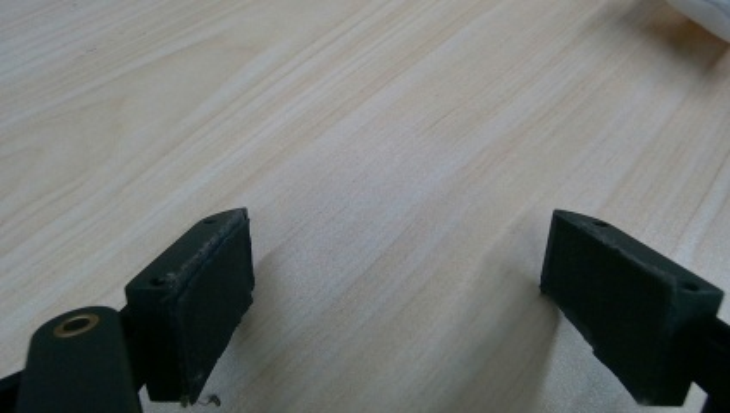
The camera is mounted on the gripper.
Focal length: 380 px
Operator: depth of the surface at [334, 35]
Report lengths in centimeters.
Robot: Close to 15.5 centimeters.
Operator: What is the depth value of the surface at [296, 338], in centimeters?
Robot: It's 10.0 centimeters away.
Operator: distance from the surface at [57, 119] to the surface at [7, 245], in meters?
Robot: About 0.049 meters, straight-line.
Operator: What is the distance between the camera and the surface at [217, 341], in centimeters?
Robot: Depth: 7.1 centimeters.
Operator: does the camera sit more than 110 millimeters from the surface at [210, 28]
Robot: yes
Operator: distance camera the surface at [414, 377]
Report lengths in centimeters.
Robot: About 9.6 centimeters.
